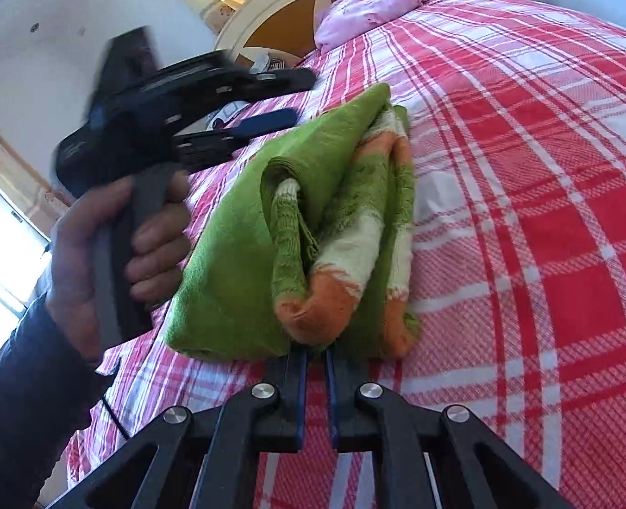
- camera to the spot at pixel [266, 431] distance pls
- Its depth is about 6.4 cm.
- I need the actual distance from the spot at pixel [191, 299] to the spot at pixel [335, 79], not the on-screen one.
- That's roughly 56.7 cm.
- Estimate the distance from the camera to the spot at pixel [139, 229].
- Its depth is about 13.3 cm.
- Judging from the image, how far is the spot at pixel [238, 417] from the spot at pixel [269, 322]?
- ~7.7 cm
- Tell me the distance between the camera and the spot at pixel [269, 322].
- Maybe 13.9 cm.
